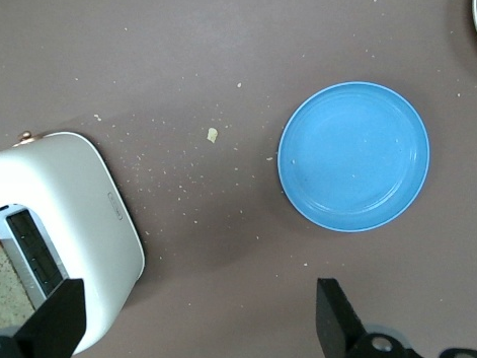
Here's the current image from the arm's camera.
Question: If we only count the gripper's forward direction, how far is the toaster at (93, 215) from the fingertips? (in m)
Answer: 0.265

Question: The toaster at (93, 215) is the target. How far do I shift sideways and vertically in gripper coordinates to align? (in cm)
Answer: left 13.8, down 4.6

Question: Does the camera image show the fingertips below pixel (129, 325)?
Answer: no

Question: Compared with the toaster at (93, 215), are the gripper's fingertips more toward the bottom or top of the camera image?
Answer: bottom

